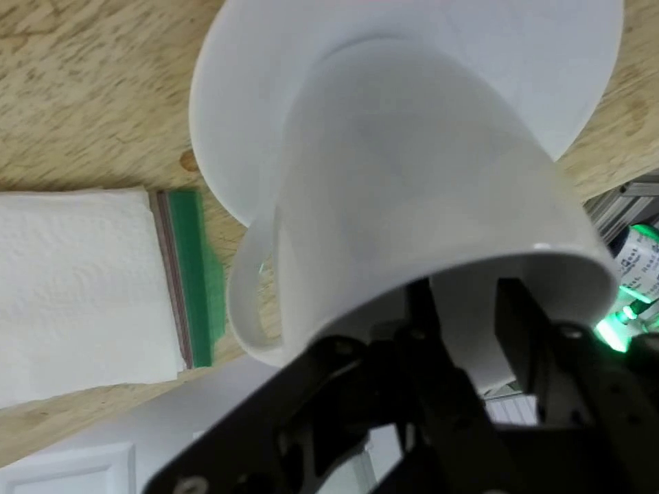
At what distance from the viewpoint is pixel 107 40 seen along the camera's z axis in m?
0.166

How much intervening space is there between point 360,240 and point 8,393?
0.283 meters

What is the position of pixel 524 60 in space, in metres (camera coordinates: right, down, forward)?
(0.075, -0.072, 0.189)

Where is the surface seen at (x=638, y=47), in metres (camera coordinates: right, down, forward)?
(0.137, -0.089, 0.214)

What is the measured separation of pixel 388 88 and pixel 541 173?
51 mm

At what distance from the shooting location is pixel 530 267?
0.164 metres

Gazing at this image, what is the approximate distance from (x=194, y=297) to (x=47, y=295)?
0.225 ft

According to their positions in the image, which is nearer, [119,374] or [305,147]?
[305,147]

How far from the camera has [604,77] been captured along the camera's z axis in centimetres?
20.0

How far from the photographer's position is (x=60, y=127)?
0.187m

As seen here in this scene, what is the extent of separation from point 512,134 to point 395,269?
5.7 centimetres

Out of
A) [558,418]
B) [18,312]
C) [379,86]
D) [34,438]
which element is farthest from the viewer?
[34,438]

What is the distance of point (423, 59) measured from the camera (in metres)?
0.161

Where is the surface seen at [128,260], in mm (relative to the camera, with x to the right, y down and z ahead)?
(-92, 6, 240)

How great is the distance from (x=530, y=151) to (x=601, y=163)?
0.181m

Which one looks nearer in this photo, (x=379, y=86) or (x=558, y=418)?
(x=558, y=418)

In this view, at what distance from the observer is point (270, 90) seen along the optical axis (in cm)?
17.8

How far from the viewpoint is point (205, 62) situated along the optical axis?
162 mm

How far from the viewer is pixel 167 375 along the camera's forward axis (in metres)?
0.335

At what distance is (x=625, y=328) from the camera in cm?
48.1

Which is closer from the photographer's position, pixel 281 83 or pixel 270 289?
pixel 281 83

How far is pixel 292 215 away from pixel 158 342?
19.4 cm

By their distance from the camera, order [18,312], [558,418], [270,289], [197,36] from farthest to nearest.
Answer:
[270,289], [18,312], [197,36], [558,418]
